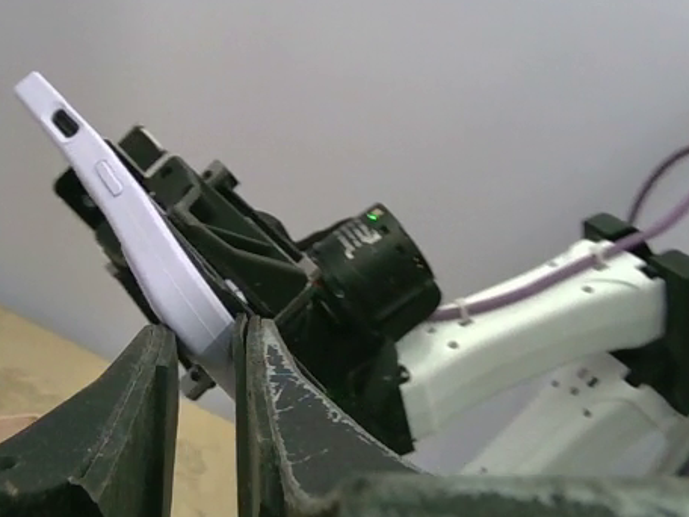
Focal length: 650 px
distance from camera to the surface at (469, 428) ... 823 mm.
measured distance the surface at (138, 316) to the surface at (629, 300) ... 604 mm.
the surface at (138, 316) depth value ... 833 mm.
range delta the surface at (612, 3) minus the surface at (597, 413) ... 194 mm.
lens-to-surface at (629, 300) distance ... 426 mm.
sensor-to-surface at (384, 61) distance ... 704 mm.
estimated depth of the surface at (535, 59) ... 687 mm.
